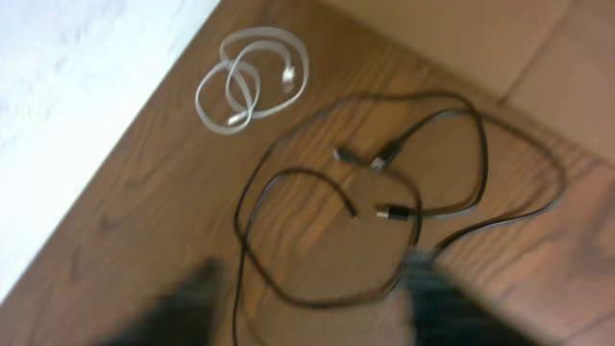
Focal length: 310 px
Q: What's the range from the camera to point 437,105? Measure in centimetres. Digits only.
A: 35.4
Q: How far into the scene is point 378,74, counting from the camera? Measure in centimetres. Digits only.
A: 38.3
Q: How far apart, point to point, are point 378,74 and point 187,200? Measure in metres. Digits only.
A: 0.309
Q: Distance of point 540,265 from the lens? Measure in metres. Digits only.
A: 0.298
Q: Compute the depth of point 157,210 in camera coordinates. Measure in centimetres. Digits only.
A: 45.9
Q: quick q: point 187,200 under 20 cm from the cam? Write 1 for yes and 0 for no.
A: 0
